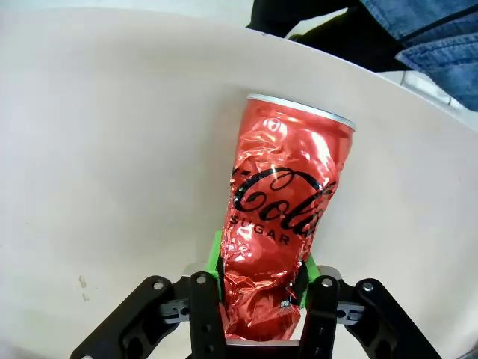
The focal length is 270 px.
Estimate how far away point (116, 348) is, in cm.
7.3
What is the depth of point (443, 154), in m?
0.17
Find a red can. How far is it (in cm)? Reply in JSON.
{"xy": [294, 145], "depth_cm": 10.8}
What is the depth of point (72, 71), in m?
0.11
